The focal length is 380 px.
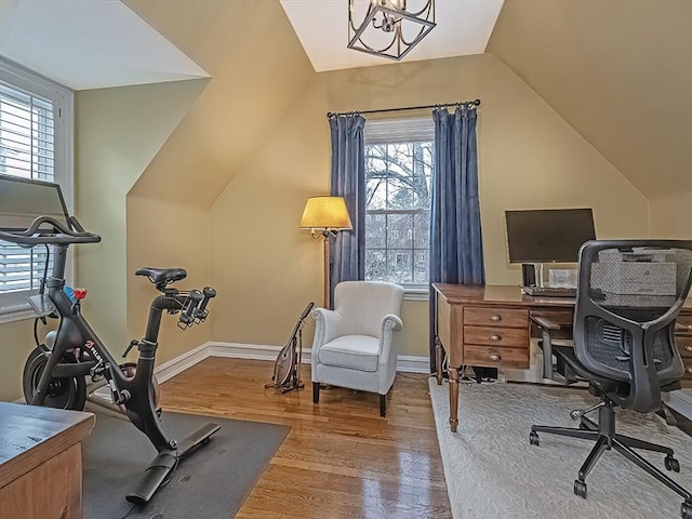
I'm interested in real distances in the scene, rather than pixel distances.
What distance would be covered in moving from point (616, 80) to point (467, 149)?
1138 mm

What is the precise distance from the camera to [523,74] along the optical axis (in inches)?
126

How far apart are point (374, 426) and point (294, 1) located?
118 inches

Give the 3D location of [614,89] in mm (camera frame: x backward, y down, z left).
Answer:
(-2434, -1088, -1716)

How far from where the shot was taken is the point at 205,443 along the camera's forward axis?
223 centimetres

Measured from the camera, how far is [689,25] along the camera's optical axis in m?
1.76

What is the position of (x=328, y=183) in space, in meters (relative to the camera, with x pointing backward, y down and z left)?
(-3.71, -0.74, 0.17)

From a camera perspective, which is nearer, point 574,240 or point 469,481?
point 469,481

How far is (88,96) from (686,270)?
3.93 m

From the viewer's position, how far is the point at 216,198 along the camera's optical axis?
3934mm

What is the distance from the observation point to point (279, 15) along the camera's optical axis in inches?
109

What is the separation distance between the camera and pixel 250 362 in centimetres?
378

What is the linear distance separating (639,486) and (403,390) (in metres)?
1.59

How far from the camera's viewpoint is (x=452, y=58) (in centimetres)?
340

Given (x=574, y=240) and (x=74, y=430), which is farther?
(x=574, y=240)

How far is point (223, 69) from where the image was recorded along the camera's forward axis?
2723 millimetres

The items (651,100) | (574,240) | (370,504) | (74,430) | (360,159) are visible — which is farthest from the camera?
(360,159)

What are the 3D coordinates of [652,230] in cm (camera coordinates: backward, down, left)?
(-309, -23, -249)

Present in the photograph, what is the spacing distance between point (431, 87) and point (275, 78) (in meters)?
1.40

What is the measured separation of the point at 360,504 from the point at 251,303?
250 centimetres

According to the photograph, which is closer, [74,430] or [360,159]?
[74,430]

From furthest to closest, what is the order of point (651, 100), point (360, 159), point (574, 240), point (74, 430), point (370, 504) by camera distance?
point (360, 159) > point (574, 240) > point (651, 100) > point (370, 504) > point (74, 430)

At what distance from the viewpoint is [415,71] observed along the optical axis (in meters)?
3.47
